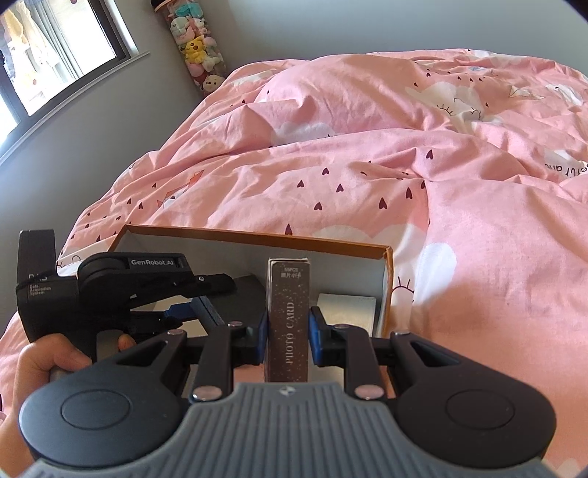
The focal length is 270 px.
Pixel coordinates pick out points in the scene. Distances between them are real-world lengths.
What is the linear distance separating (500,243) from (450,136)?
21.8cm

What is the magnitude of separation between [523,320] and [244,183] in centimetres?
41.3

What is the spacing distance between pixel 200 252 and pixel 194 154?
34.9 centimetres

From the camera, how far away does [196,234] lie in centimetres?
26.1

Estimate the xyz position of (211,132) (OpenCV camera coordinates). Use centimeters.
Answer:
(-18.9, -26.9, 55.2)

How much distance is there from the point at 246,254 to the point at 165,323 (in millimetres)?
101

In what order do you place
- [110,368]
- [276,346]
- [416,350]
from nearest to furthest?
1. [110,368]
2. [416,350]
3. [276,346]

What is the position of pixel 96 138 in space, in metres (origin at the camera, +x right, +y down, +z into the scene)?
(-1.066, -0.610, 1.088)

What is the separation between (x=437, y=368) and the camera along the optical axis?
62mm

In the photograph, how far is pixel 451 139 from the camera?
32.8cm

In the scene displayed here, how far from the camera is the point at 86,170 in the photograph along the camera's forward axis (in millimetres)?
1083

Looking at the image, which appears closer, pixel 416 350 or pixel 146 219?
pixel 416 350

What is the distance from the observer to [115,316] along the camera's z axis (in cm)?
14.7

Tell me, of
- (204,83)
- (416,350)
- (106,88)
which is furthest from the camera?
(204,83)

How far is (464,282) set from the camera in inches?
7.93

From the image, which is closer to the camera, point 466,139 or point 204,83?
point 466,139

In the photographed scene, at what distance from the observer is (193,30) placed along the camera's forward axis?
4.120ft

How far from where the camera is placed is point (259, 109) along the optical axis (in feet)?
1.683

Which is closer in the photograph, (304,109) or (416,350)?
(416,350)

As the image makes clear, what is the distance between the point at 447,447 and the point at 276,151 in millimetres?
499

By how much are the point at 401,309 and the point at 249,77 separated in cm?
89.0

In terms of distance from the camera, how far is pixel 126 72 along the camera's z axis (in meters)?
1.113

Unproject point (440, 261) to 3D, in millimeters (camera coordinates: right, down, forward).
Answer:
(137, 9, 235)
